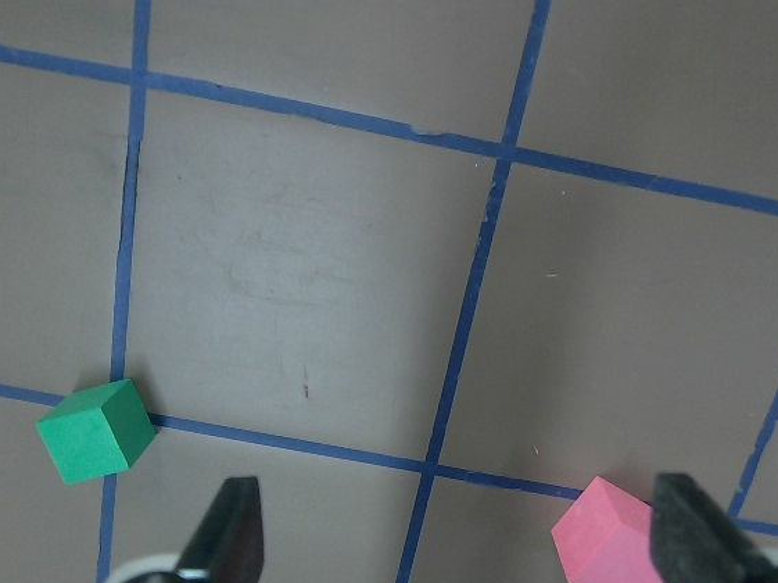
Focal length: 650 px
Dragging the mouse pointer from the pink cube near (x=601, y=537) to the green cube near (x=99, y=431) in this image, which way would it move, left or right?

left

Which side border of the image, left or right, has more space between it and the pink cube near (x=601, y=537)?

left

Suppose a hand presses on the camera-view left side of the green cube near (x=99, y=431) and shoves it sideways; will the green cube near (x=99, y=431) go toward the gripper or away from the gripper?

toward the gripper

In top-left-origin pixel coordinates, is the y of the pink cube near (x=601, y=537) minus the y of the green cube near (x=99, y=431) positive or negative?

positive

